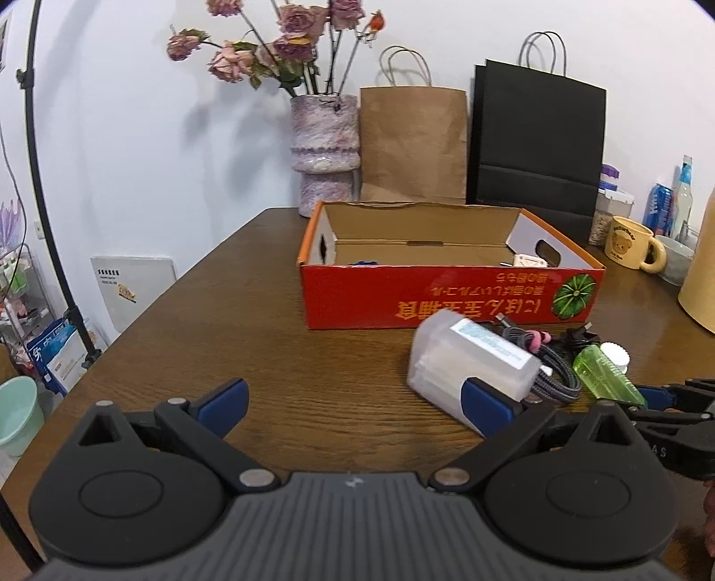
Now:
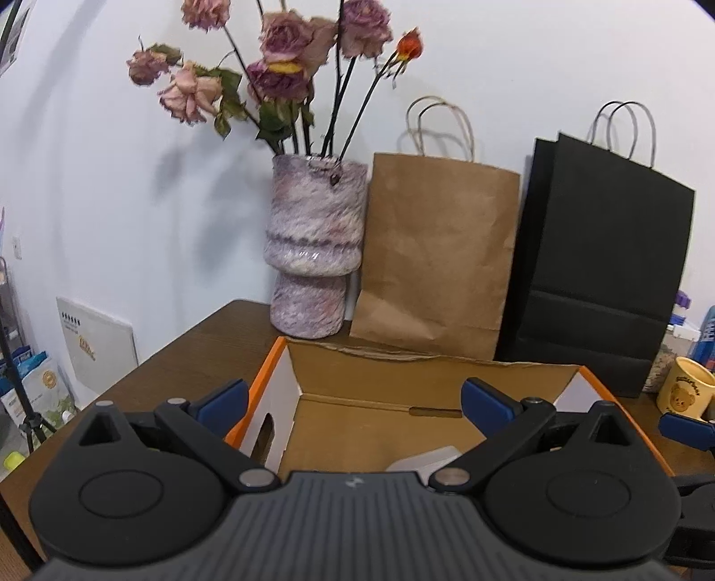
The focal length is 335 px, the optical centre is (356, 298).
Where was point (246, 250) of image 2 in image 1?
[271, 171]
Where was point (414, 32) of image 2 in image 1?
[379, 13]
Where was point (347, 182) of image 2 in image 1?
[345, 108]
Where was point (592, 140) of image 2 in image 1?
[519, 61]
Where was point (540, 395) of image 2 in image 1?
[496, 230]
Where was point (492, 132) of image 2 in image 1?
[443, 64]
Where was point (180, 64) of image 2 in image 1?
[207, 42]
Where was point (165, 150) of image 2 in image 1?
[190, 108]
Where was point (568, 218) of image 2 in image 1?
[499, 115]
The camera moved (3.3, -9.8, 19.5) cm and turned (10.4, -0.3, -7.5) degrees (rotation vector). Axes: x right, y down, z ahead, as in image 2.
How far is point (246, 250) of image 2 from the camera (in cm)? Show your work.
Same point in image 1: (271, 171)
Lens distortion: too large to triangulate
Depth ≈ 57.2 cm
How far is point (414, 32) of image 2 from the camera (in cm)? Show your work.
Same point in image 1: (379, 13)
Lens distortion: too large to triangulate
Depth ≈ 22.6 cm
